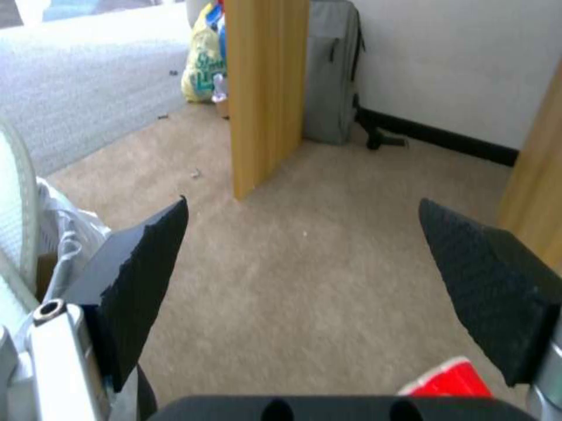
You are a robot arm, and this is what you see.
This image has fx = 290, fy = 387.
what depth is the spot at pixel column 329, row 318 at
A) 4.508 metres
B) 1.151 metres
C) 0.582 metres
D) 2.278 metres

C

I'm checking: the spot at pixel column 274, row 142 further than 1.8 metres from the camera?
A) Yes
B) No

B

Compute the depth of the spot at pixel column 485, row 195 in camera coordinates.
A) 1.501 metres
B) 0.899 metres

B

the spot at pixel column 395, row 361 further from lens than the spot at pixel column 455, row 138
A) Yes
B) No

B

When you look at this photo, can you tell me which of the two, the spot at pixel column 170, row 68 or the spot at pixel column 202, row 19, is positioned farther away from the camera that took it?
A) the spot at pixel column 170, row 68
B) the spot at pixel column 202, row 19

A

